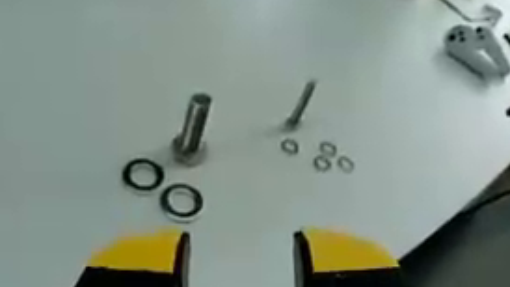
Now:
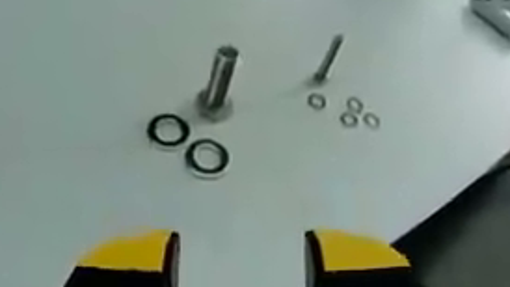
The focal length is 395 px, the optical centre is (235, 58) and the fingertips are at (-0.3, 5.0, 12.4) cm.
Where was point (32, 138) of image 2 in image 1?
[9, 178]
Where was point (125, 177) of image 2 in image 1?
[101, 220]
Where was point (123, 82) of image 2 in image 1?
[99, 126]
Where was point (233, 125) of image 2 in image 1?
[207, 170]
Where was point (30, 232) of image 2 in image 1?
[6, 268]
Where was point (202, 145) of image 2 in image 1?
[176, 189]
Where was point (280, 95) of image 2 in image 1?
[253, 141]
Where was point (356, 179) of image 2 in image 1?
[330, 221]
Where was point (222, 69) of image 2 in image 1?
[196, 116]
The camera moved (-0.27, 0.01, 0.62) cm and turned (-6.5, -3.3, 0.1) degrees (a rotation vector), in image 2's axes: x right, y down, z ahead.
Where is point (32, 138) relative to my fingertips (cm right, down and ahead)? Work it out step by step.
Match in image 1: (9, 178)
Lens distortion: too large to triangulate
Depth ≈ 28.7 cm
Right of the camera ≈ -16.5 cm
Down from the camera ≈ 6.5 cm
Offset = (right, down, depth) − fingertips = (-16.5, 6.5, 28.7) − (-0.3, 5.0, 12.4) = (-16.2, 1.5, 16.3) cm
Between the fingers? no
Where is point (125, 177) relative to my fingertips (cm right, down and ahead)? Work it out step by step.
Match in image 1: (101, 220)
Lens distortion: too large to triangulate
Depth ≈ 28.5 cm
Right of the camera ≈ -8.4 cm
Down from the camera ≈ 9.1 cm
Offset = (right, down, depth) − fingertips = (-8.4, 9.1, 28.5) − (-0.3, 5.0, 12.4) = (-8.1, 4.1, 16.1) cm
Between the fingers? no
